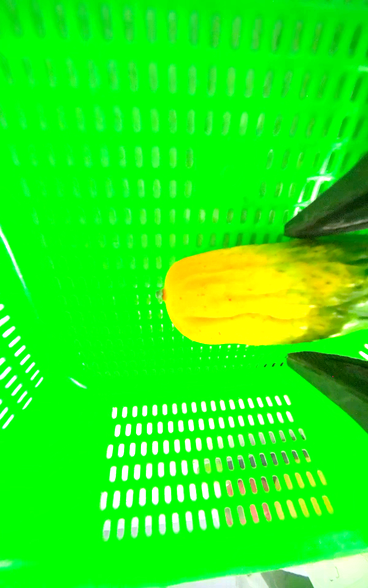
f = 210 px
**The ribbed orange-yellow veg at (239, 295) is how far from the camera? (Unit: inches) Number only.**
3.3

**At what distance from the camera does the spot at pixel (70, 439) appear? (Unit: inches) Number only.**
5.4

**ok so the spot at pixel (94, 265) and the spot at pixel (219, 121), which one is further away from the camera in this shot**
spot at pixel (94, 265)

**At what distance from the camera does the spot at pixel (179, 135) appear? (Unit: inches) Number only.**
3.3

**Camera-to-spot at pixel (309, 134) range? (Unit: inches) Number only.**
3.4

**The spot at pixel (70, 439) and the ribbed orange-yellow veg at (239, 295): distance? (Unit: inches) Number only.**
5.6

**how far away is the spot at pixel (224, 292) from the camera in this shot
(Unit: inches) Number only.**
3.3

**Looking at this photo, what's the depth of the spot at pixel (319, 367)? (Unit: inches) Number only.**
3.0

